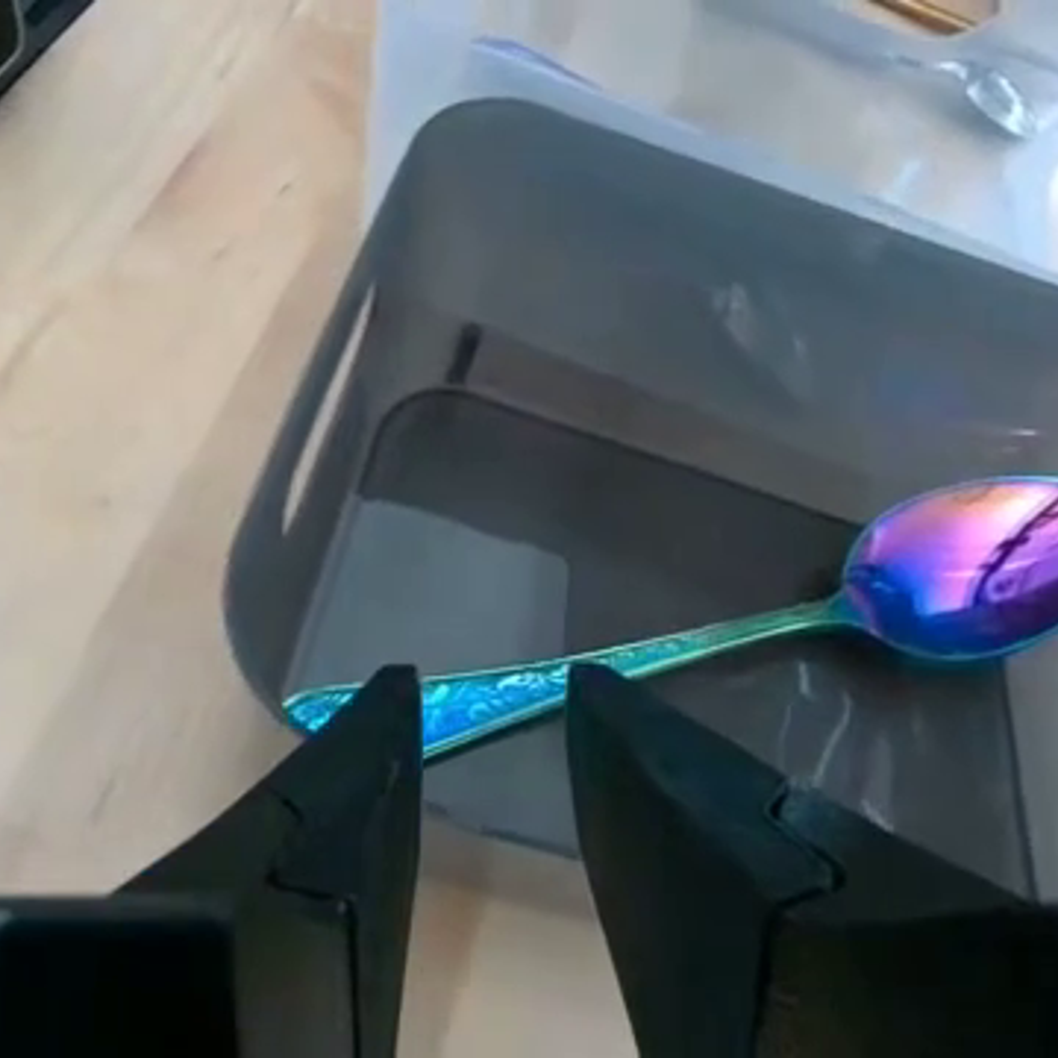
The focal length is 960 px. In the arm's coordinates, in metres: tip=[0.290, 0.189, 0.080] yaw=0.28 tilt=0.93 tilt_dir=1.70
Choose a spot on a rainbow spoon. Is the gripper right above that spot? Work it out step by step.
Rainbow spoon: at (991, 559)
Spot straight below the gripper: (373, 879)
Error right in the picture ≈ 0.134 m
Error up in the picture ≈ 0.067 m
Picture right, in the arm's axes = (cos(yaw), sin(yaw)) = (cos(0.28), sin(0.28)) = (0.961, 0.276)
Picture up, in the arm's axes = (-sin(yaw), cos(yaw)) = (-0.276, 0.961)
Move = error right · picture right + error up · picture up = 0.134 · (0.961, 0.276) + 0.067 · (-0.276, 0.961) = (0.110, 0.101) m
New position = tip + move = (0.290, 0.189) + (0.110, 0.101) = (0.400, 0.290) m
Distance to move = √(0.110² + 0.101²) = 0.149 m
Lined up (within 0.02 m)? 0.149 ≥ 0.02, so no
